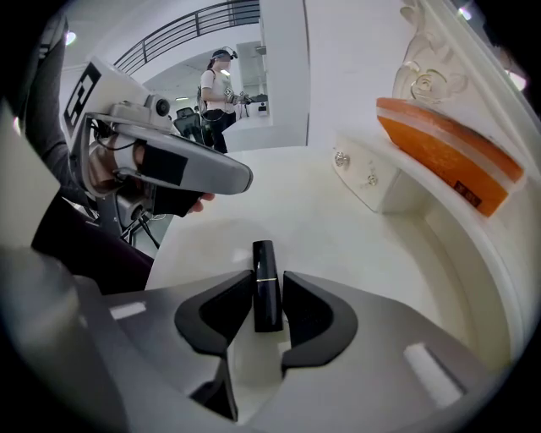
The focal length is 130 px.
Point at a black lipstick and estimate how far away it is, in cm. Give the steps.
Location: (265, 259)
Opposite edges: (253, 286), (279, 285)
Apparent size = √((279 − 253)² + (286 − 285)²) = 26 px
True size ≈ 2.2 cm
Distance from the camera = focal length × true size / apparent size = 130 × 2.2 / 26 = 11.0 cm
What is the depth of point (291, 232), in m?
0.146
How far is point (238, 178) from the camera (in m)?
0.088
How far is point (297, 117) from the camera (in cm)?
73.9
